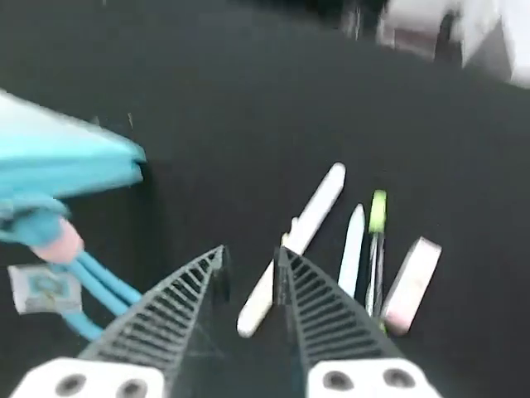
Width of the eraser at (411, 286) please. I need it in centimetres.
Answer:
2.1cm
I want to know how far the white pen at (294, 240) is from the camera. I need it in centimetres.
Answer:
26.9cm or so.
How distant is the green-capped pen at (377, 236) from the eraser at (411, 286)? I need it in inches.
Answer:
Roughly 1.6in.
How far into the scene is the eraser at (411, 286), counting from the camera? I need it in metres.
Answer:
The eraser at (411, 286) sits about 0.258m away.
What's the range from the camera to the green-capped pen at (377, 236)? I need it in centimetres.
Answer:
Approximately 27.7cm.
